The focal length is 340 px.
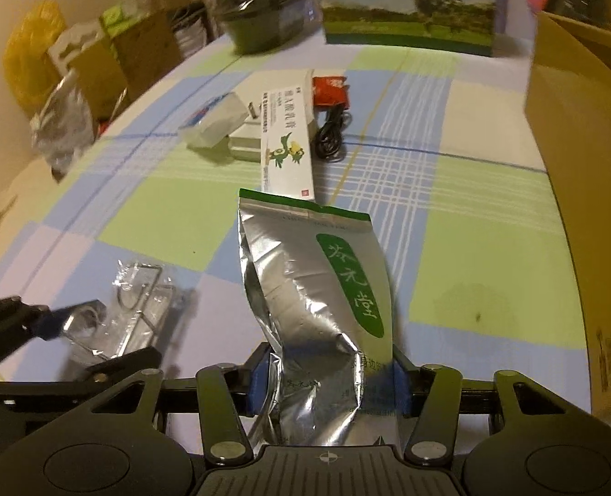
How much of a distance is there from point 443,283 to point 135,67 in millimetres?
1252

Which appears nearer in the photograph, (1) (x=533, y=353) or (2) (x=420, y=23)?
(1) (x=533, y=353)

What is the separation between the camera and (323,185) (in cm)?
28.4

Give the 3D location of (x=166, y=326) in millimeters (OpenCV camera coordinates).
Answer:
(-97, 53, 220)

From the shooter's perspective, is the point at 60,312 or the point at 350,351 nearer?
the point at 350,351

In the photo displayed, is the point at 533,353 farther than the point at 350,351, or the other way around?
the point at 533,353

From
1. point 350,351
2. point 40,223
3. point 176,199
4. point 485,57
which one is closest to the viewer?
point 350,351

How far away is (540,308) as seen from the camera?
0.585 ft

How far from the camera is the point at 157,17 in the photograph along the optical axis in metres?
1.042

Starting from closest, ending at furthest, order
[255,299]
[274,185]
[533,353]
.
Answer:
[255,299] < [533,353] < [274,185]

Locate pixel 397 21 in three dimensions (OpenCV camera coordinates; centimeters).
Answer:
(13.4, -35.2, 43.0)

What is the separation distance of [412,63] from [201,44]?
51.24 inches

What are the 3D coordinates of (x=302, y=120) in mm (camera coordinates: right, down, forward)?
(-4, -106, 270)

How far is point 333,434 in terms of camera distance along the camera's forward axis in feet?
0.319

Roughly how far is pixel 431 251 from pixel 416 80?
273mm

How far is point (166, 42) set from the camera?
3.729 feet

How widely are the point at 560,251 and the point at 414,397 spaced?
19.5 cm

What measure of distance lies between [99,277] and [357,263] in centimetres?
24.0

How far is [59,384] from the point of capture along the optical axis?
12.0 cm

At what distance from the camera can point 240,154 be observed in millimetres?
323

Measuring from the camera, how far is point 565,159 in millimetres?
204

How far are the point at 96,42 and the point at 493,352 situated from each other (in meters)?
1.530

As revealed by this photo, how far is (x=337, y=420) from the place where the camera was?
100 millimetres
